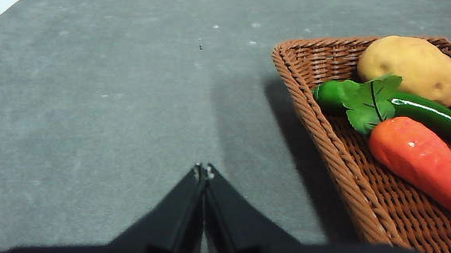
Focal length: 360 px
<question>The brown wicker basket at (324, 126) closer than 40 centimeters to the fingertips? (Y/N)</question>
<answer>Y</answer>
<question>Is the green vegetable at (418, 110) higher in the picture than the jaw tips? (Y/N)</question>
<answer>Y</answer>
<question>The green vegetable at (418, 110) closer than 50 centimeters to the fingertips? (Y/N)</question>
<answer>Y</answer>
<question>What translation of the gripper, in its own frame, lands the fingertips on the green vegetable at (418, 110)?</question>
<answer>18.6 centimeters right / 4.4 centimeters down / 17.6 centimeters forward</answer>
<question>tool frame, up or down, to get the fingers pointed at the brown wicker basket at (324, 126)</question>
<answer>down</answer>
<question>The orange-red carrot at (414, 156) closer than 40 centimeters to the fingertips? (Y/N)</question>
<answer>Y</answer>
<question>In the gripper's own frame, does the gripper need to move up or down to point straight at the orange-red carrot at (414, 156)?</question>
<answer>down</answer>
